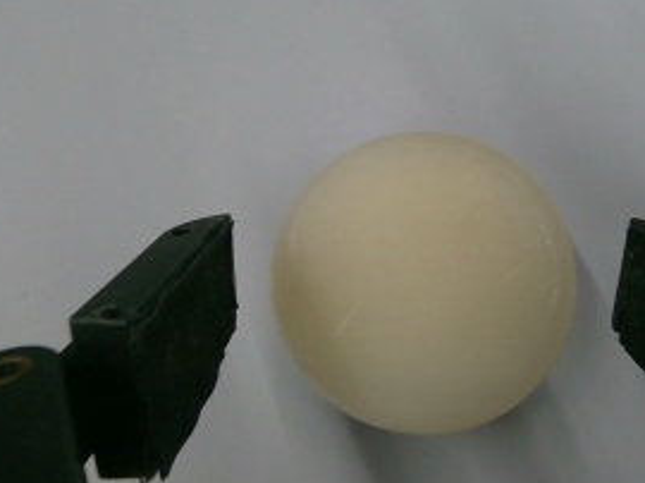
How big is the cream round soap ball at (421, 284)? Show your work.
Physical span ~ 6.4 cm
Opposite edges: (275, 284), (574, 284)
Span in the image = 574 - 275 = 299 px
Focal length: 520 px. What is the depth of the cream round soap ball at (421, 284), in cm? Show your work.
Depth = focal length * physical span / span in the image = 520 * 6.4 / 299 = 11.1 cm
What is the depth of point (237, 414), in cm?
13.9
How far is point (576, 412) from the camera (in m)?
0.13
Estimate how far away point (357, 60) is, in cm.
16.7
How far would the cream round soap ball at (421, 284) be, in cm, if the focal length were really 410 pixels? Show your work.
Depth = focal length * physical span / span in the image = 410 * 6.4 / 299 = 8.8 cm
